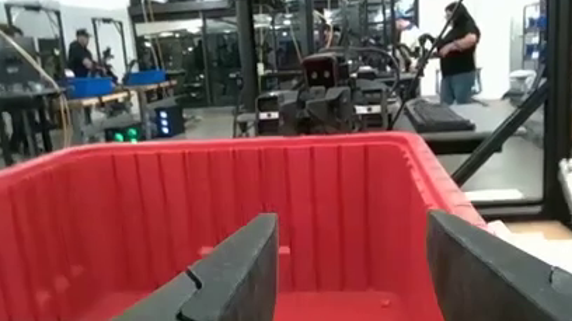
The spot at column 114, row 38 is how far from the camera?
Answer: 228.9 inches.
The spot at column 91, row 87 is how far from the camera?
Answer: 187.0 inches.
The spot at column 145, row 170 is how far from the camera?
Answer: 23.2 inches.
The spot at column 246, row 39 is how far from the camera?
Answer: 51.9 inches.
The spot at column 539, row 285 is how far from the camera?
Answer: 2.6 inches.
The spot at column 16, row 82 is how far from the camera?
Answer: 161.5 inches.
